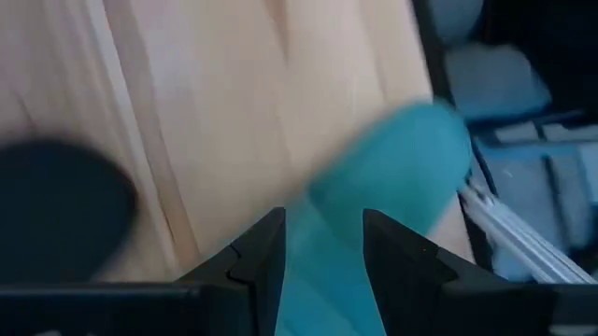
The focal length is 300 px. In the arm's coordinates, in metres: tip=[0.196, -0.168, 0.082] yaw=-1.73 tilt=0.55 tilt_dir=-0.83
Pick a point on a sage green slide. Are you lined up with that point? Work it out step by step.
Sage green slide: pixel (397, 174)
Spot straight below the gripper: (262, 208)
Offset right in the picture ≈ 0.084 m
Offset up in the picture ≈ 0.023 m
Picture right, in the arm's axes = (cos(yaw), sin(yaw)) = (cos(-1.73), sin(-1.73)) = (-0.159, -0.987)
Picture up, in the arm's axes = (-sin(yaw), cos(yaw)) = (0.987, -0.159)
Move = offset right · picture right + offset up · picture up = 0.084 · (-0.159, -0.987) + 0.023 · (0.987, -0.159) = (0.009, -0.087) m
New position = tip + move = (0.196, -0.168) + (0.009, -0.087) = (0.205, -0.255) m
Distance to move = √(0.009² + (-0.087)²) = 0.087 m
Lined up (within 0.02 m)? 0.087 ≥ 0.02, so no
